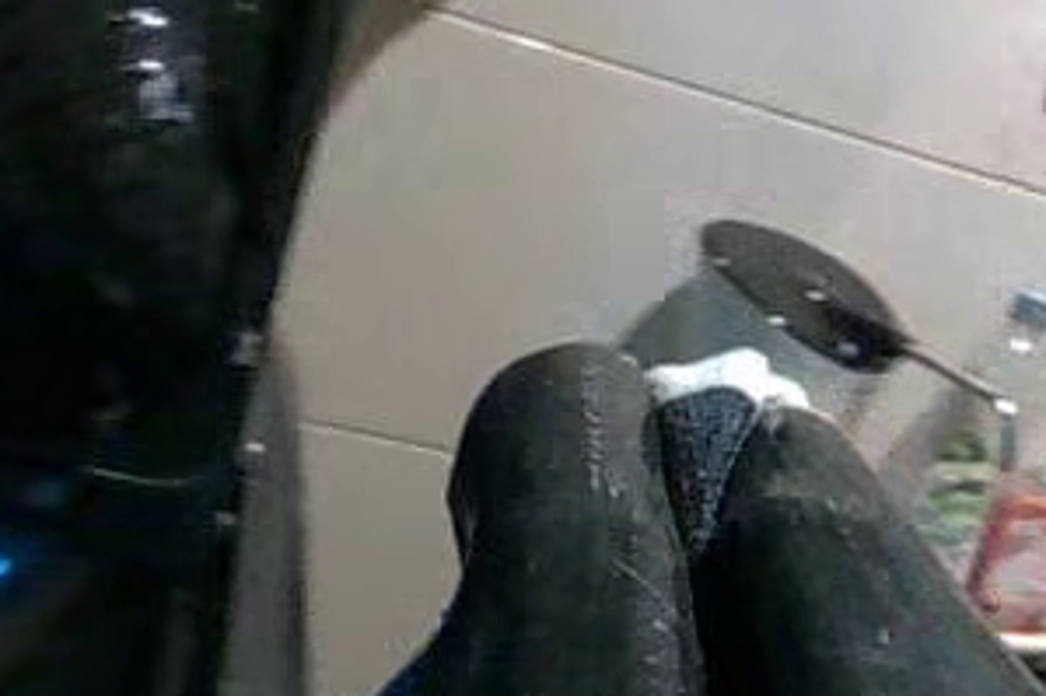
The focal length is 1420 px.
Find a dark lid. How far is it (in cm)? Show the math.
Pixel: (799, 285)
Edges: (709, 227), (895, 351)
Size in pixels = √((895 − 709)² + (351 − 227)²) = 224 px
Actual size ≈ 12.8 cm
Depth = focal length × actual size / size in pixels = 1420 × 12.8 / 224 = 81.1 cm
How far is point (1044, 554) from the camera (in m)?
0.958
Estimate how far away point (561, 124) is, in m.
0.808
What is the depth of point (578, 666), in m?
0.063
